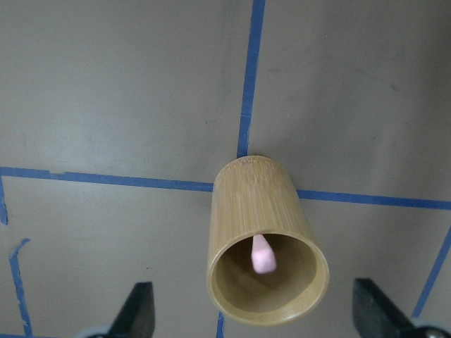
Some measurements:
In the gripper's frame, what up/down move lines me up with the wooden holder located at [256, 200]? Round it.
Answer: up by 0.03 m
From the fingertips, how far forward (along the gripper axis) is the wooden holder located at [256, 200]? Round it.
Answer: 0.08 m
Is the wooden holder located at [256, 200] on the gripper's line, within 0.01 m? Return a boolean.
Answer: false
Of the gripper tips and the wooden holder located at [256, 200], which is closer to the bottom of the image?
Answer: the gripper tips
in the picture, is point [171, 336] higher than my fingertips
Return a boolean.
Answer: false
